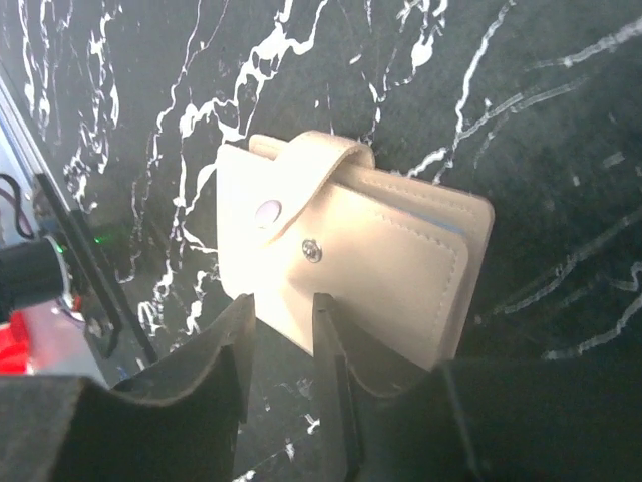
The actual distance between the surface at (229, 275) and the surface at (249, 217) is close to fifty-two millimetres.
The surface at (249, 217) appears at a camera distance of one hundred forty-five millimetres.
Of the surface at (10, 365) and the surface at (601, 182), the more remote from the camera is the surface at (10, 365).
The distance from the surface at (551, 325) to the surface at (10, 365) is nine hundred thirty-six millimetres.
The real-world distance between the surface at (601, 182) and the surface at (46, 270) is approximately four hundred twenty-four millimetres.
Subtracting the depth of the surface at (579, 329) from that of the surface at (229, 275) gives seventy-two millimetres.
